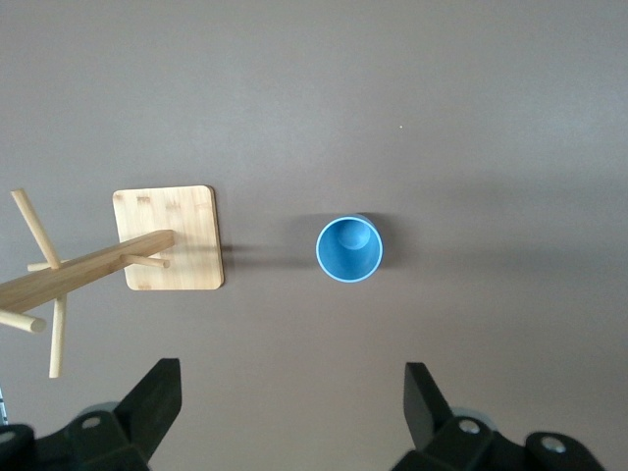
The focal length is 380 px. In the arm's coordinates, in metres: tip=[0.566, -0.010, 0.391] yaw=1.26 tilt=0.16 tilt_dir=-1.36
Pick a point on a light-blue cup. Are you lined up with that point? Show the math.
Light-blue cup: pixel (349, 247)
Where the gripper would land: (349, 236)
Gap right in the picture ≈ 0.001 m
Gap up in the picture ≈ -0.016 m
Picture right, in the arm's axes = (cos(yaw), sin(yaw)) = (cos(1.26), sin(1.26)) = (0.306, 0.952)
Picture up, in the arm's axes = (-sin(yaw), cos(yaw)) = (-0.952, 0.306)
Move = gap right × picture right + gap up × picture up = 0.001 × (0.306, 0.952) + (-0.016) × (-0.952, 0.306) = (0.016, -0.004) m
Target = tip + move = (0.566, -0.010) + (0.016, -0.004) = (0.582, -0.014) m
Distance to move = √(0.016² + (-0.004)²) = 0.016 m
Lined up (within 0.02 m)? 0.016 < 0.02, so yes
